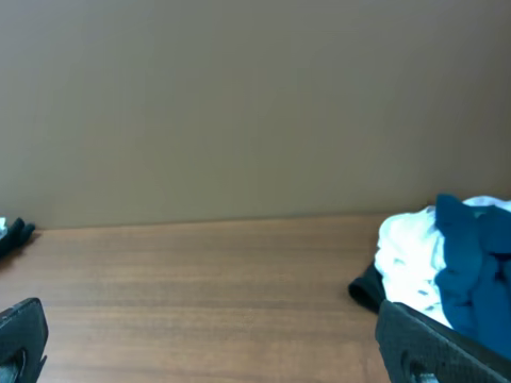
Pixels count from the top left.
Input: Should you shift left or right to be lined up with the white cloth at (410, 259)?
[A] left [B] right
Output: B
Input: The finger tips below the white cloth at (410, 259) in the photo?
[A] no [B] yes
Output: B
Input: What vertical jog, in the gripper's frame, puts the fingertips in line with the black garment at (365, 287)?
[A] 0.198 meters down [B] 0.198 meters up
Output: A
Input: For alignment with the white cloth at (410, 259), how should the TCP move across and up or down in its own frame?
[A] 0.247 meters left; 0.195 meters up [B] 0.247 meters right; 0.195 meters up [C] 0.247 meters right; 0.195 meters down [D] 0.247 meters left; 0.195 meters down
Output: C
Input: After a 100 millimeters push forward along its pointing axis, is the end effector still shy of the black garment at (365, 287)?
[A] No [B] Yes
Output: B
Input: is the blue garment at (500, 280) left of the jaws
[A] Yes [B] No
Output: B
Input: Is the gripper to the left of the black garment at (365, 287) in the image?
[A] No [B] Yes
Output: B
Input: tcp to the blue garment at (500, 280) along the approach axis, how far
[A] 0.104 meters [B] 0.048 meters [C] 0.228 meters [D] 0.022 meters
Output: C
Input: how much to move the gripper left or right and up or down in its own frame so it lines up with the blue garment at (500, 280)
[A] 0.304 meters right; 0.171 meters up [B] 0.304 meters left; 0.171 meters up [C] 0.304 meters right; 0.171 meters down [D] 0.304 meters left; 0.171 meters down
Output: C
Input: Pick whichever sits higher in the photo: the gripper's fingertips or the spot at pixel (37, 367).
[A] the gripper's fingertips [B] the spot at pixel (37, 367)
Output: A
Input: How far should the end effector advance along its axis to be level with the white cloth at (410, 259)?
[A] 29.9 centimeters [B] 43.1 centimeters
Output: A
